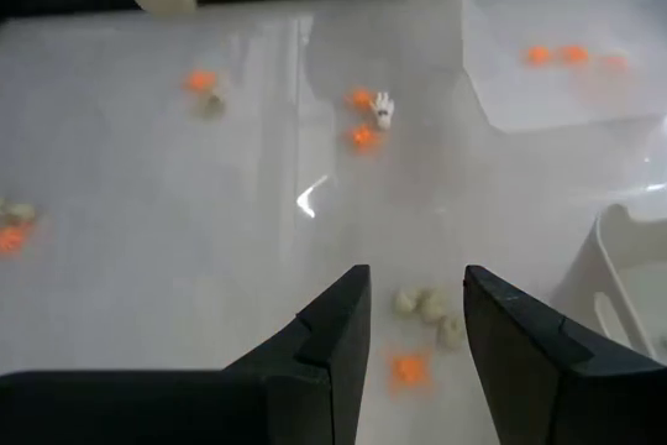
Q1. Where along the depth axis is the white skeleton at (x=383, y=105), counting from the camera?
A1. approx. 34 centimetres

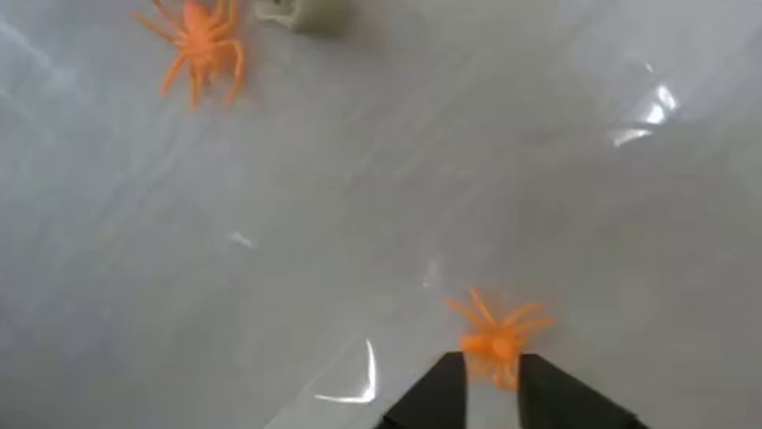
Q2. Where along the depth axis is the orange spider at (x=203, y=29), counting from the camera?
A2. approx. 13 centimetres

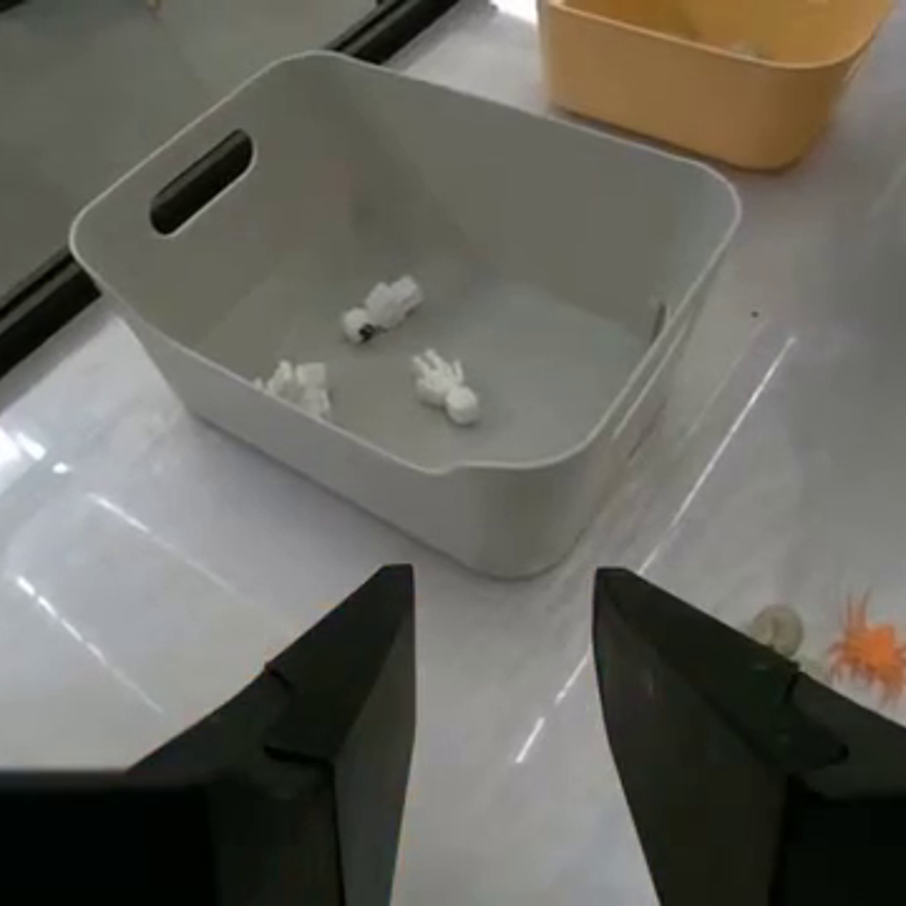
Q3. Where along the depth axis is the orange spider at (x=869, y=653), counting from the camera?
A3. approx. 25 centimetres

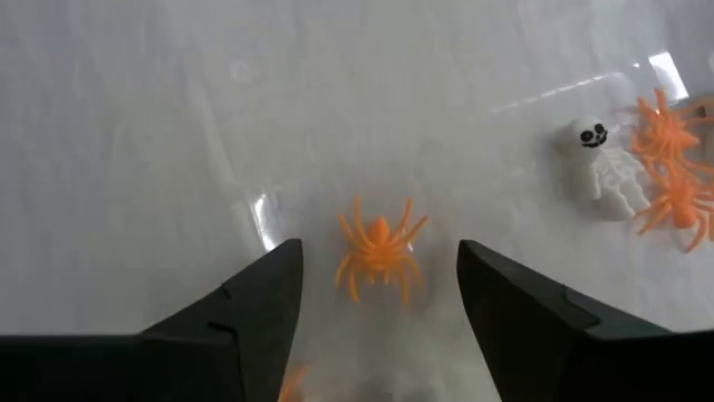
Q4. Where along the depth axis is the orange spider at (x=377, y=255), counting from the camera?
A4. approx. 11 centimetres

